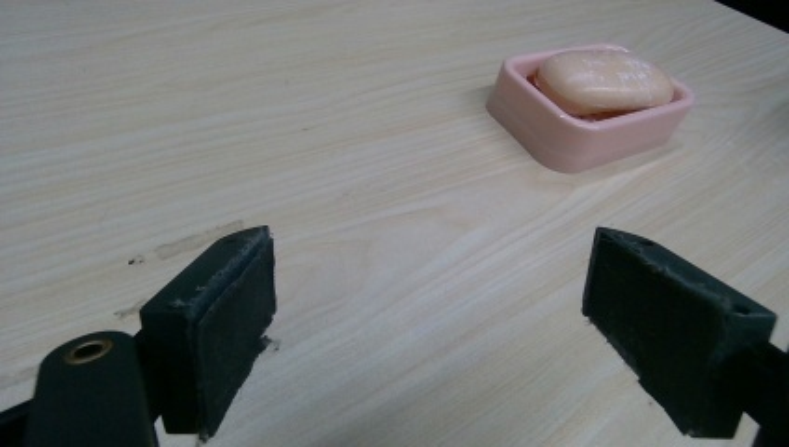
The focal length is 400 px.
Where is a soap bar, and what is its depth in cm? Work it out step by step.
Position in the image: (596, 81)
Opposite edges: (536, 83), (670, 83)
Apparent span = 670 - 536 = 134 px
Real span ≈ 8.7 cm
Depth = focal length · real span / apparent span = 400 · 8.7 / 134 = 26.0 cm
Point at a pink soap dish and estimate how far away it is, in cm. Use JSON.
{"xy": [570, 144], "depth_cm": 23.8}
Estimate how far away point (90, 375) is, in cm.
5.7
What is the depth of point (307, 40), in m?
0.314
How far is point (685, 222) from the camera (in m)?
0.239
